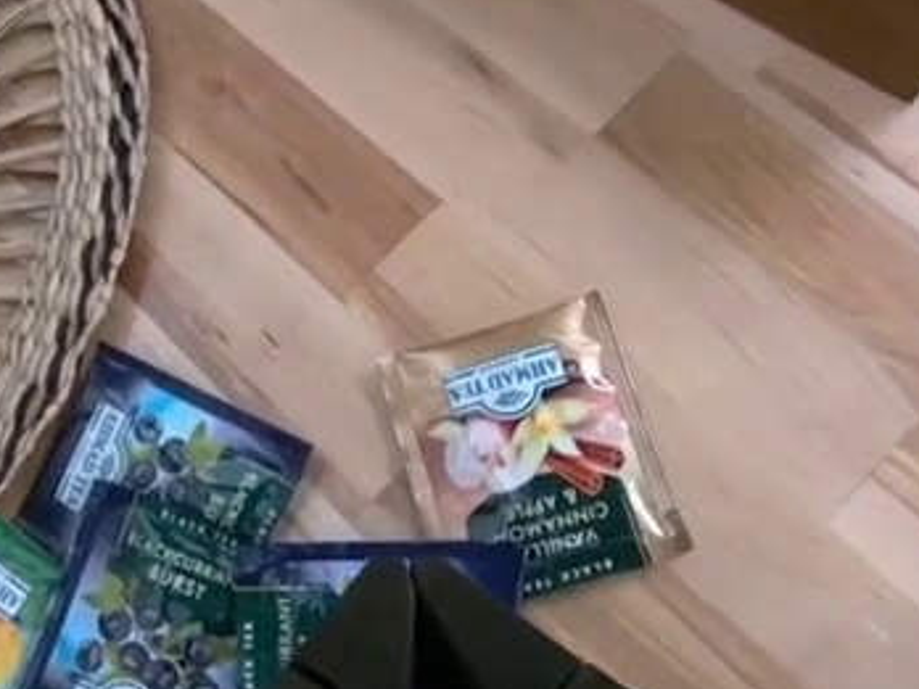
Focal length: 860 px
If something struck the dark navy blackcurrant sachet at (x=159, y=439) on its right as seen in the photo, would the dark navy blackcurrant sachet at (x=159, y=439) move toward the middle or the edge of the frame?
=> the edge
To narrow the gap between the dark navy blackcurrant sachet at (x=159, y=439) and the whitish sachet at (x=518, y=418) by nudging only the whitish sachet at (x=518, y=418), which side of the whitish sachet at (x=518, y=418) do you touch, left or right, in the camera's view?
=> right
